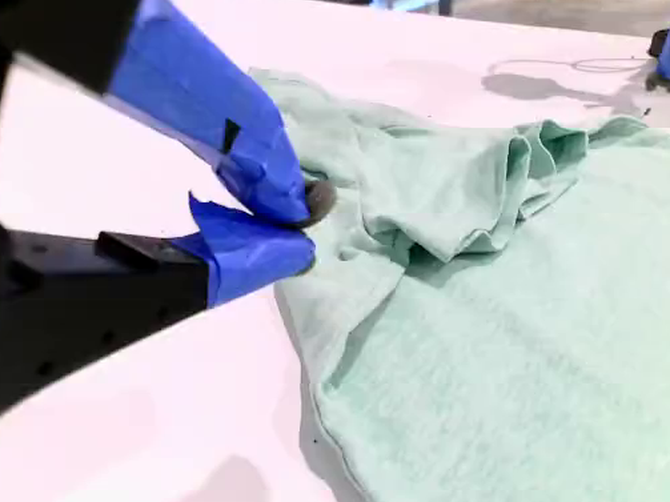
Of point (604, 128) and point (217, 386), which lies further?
point (604, 128)

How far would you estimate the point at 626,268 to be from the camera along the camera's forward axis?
20.2 centimetres

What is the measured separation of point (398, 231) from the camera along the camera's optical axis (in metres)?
0.216

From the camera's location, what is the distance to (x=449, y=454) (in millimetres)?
137

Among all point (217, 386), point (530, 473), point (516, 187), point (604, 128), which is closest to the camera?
point (530, 473)

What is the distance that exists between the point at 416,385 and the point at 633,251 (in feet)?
0.370

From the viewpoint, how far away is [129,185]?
0.948 ft

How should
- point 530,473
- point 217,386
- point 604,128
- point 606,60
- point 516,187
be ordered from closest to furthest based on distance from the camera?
point 530,473 < point 217,386 < point 516,187 < point 604,128 < point 606,60

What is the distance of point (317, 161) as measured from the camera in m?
0.270

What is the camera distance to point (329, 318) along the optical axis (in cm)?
17.5

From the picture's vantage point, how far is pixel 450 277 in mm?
200

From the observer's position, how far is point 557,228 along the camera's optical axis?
22.6 centimetres

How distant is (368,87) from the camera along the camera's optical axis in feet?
1.442

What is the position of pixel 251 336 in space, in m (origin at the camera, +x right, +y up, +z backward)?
(-0.026, -0.030, -0.184)

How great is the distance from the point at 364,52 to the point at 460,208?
13.73 inches

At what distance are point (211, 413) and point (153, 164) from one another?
7.56 inches

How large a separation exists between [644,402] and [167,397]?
128mm

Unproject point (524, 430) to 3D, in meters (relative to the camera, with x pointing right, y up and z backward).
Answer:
(0.047, -0.049, -0.142)

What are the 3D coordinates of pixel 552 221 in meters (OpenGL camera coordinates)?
(0.090, 0.013, -0.231)

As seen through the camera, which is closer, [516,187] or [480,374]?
[480,374]

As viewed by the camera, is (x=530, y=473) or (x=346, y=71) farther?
(x=346, y=71)

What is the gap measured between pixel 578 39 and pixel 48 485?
555mm

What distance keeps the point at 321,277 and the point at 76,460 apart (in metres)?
0.088
